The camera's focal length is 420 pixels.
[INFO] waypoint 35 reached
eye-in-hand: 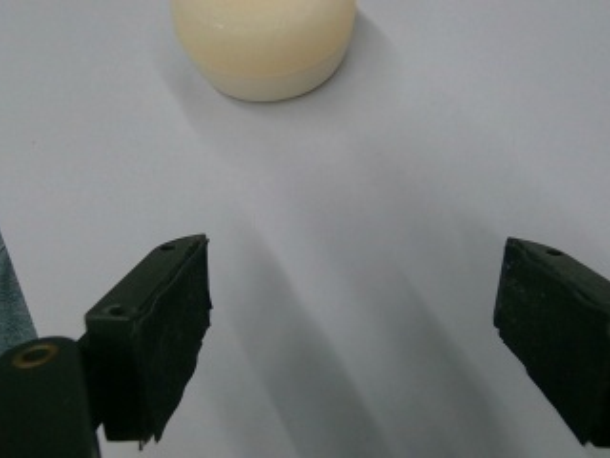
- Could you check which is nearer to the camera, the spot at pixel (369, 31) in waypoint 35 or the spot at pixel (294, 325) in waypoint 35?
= spot at pixel (294, 325) in waypoint 35
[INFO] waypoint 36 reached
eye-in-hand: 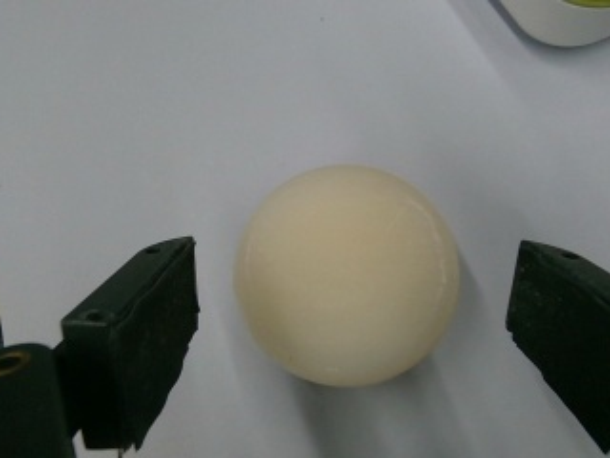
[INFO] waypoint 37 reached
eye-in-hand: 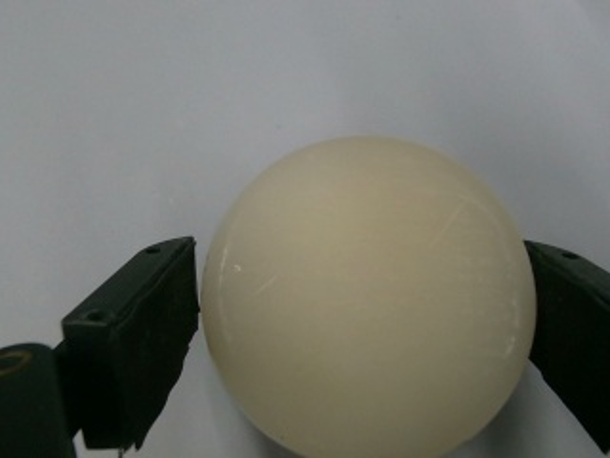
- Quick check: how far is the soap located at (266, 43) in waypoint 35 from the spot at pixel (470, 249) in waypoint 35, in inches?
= 3.7
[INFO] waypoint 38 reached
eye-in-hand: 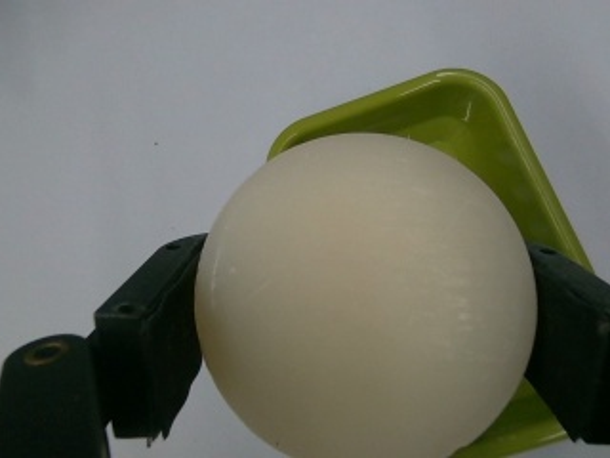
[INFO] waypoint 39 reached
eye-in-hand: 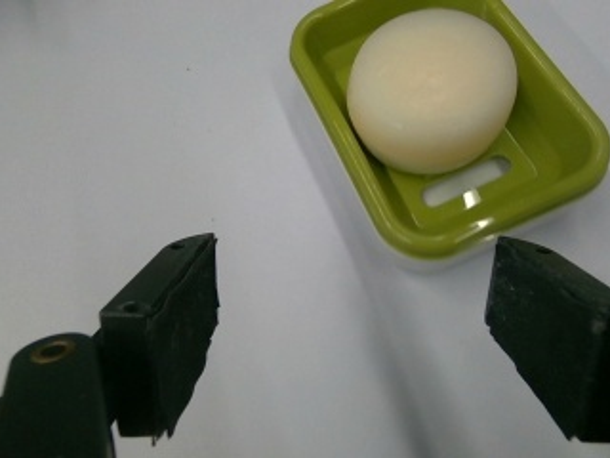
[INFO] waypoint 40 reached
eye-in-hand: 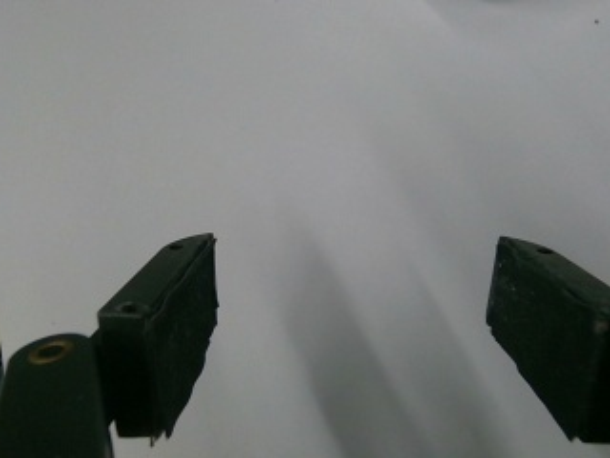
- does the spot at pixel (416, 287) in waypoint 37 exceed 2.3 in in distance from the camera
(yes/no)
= Yes
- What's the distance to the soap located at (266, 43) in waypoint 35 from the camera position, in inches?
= 5.3
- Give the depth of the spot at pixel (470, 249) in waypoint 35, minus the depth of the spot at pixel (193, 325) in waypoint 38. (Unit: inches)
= 2.0
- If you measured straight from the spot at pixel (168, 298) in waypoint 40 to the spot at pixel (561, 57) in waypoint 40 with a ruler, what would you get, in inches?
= 6.5
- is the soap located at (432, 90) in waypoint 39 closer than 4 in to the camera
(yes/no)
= No
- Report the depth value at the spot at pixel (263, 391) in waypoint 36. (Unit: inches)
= 5.6
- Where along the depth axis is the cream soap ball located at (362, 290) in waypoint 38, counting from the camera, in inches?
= 2.8
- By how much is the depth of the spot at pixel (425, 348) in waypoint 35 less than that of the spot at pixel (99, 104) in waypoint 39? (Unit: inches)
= 4.8
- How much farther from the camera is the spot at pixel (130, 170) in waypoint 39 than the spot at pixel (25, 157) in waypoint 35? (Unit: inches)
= 2.5
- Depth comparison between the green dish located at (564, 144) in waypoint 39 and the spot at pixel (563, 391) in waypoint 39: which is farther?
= green dish located at (564, 144) in waypoint 39
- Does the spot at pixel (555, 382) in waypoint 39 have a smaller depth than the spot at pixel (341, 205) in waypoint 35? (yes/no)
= Yes
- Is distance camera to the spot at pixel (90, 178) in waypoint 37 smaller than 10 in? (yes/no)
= Yes
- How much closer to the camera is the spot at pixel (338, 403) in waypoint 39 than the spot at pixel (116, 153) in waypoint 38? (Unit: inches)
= 1.6
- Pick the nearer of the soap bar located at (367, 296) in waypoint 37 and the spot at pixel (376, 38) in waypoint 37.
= soap bar located at (367, 296) in waypoint 37
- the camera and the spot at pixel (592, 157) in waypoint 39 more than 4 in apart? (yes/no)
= Yes
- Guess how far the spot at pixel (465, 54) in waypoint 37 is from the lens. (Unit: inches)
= 4.9
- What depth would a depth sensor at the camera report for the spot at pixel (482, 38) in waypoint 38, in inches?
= 7.6
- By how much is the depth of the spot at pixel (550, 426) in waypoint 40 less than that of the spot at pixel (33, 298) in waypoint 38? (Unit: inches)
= 3.5
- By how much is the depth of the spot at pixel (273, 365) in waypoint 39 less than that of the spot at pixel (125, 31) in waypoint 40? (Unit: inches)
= 1.4
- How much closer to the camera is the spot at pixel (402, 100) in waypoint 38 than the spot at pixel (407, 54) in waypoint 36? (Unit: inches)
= 0.9
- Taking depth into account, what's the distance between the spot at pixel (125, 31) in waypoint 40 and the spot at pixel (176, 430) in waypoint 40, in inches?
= 7.6
